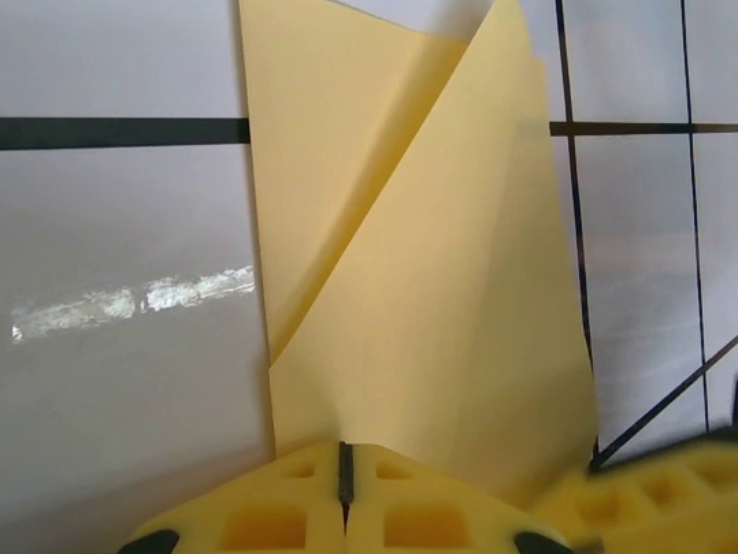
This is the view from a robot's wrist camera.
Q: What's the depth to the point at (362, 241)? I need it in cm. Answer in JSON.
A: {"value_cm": 10.2}
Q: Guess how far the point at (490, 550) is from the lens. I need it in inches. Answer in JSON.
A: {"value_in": 2.4}
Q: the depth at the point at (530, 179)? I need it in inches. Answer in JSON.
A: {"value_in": 5.6}
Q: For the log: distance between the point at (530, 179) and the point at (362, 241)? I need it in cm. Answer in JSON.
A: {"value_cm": 6.2}
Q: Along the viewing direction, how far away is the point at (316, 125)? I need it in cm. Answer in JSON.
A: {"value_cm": 9.5}
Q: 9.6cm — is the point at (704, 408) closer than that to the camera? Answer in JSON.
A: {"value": false}
